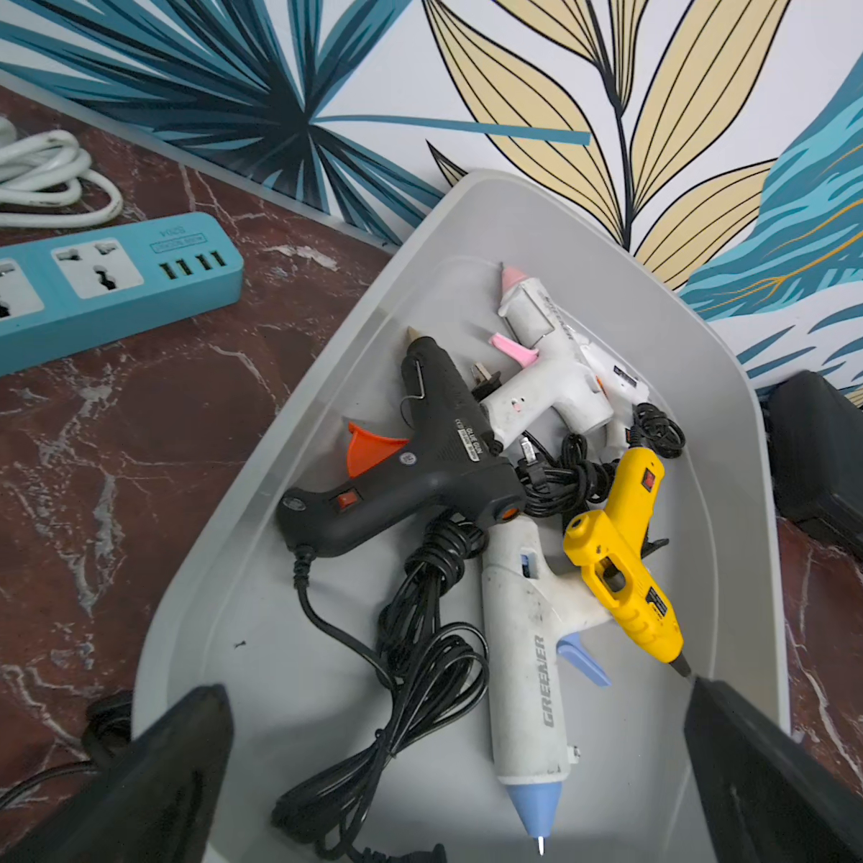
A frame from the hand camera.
Q: Suppose the camera faces due south. Is the blue power strip near (11, 307) on the west or east side of the black glue gun near (447, 469)?
A: East.
Q: If you pan a magnifier upward starting at the photo's bottom edge, which of the blue power strip near (11, 307) or the black glue gun near (447, 469) does it pass over first?
A: The black glue gun.
Q: For a person standing opposite the camera and facing it, which side of the blue power strip near (11, 307) is the black glue gun near (447, 469) on from their point of view, left or right?
A: Left.
